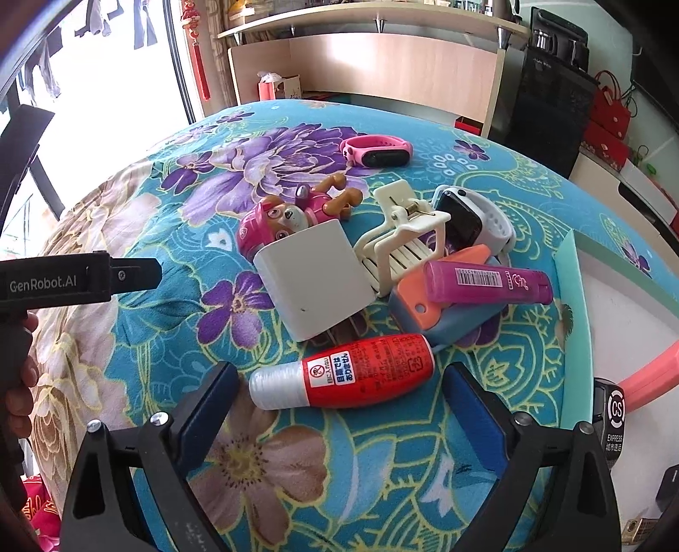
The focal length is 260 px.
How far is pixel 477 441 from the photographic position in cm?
7.2

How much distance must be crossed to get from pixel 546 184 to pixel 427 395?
26.5 centimetres

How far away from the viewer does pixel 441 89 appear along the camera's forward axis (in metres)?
0.906

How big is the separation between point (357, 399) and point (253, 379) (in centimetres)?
4.3

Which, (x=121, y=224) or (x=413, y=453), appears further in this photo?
(x=121, y=224)

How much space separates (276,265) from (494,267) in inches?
3.97

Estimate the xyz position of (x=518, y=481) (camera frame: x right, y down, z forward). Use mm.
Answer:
(45, 47, 40)

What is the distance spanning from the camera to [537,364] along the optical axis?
0.106 meters

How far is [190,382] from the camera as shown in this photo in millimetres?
105

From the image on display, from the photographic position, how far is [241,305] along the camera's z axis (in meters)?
0.131

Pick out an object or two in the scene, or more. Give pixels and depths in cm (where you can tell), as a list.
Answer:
- cream clip (403, 238): 11.7 cm
- red glue bottle (361, 376): 9.4 cm
- pink hoop (649, 378)
- magenta tube (488, 283): 10.6 cm
- pink pup toy (276, 221): 12.1 cm
- white smartwatch (471, 221): 13.8 cm

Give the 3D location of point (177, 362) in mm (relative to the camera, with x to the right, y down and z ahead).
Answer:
(-81, 36, 110)

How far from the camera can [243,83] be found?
96.9 centimetres

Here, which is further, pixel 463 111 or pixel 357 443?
pixel 463 111

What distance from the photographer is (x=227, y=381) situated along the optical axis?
0.320 feet

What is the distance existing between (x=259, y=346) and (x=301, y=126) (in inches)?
11.25

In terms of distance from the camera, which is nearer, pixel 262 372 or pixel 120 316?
pixel 262 372

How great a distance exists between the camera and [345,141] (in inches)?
8.70
